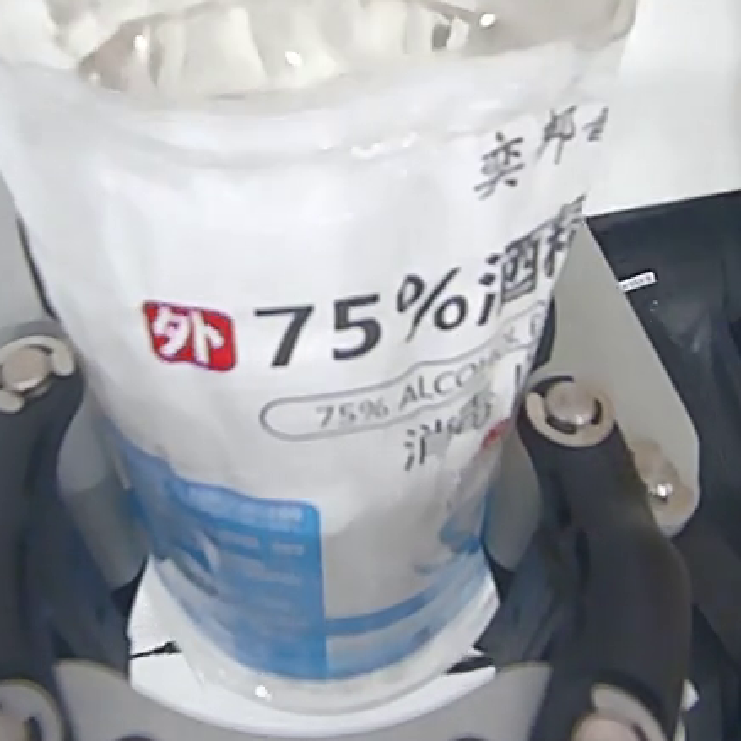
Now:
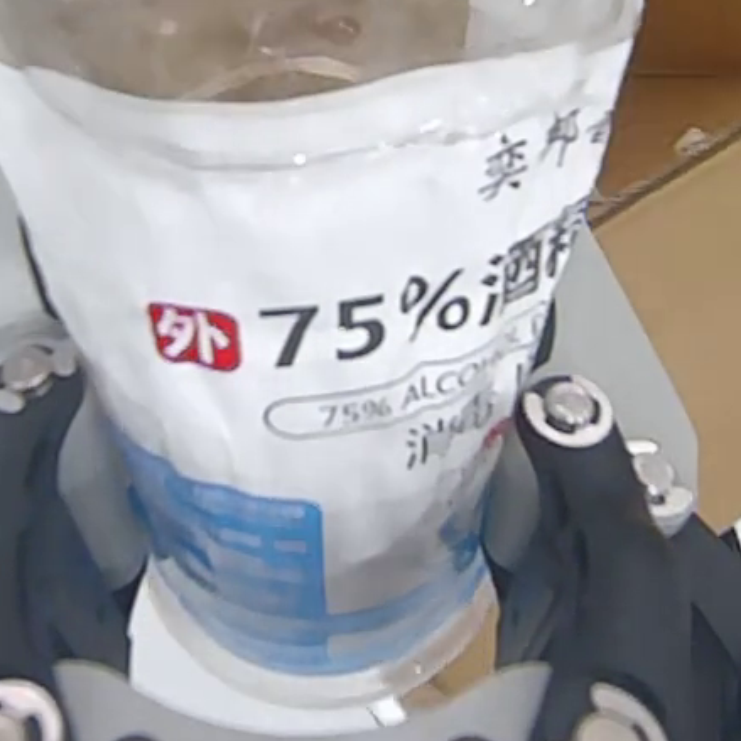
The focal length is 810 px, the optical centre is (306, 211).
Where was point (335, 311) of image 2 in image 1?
moved
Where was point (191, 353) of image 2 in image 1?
moved
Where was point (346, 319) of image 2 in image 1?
moved
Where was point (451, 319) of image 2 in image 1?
moved
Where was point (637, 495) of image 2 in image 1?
on the gripper
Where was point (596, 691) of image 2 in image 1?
on the gripper
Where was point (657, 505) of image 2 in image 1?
on the gripper
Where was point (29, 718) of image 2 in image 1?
on the gripper
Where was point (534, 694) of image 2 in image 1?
on the gripper
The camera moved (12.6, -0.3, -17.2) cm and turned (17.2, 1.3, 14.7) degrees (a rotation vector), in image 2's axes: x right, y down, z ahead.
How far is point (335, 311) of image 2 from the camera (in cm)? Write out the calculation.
Match in image 1: it moved, so can't triangulate
Depth by eye ~ 7.2 cm
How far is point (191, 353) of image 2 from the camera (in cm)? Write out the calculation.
Match in image 1: it moved, so can't triangulate
Depth by eye ~ 7.7 cm
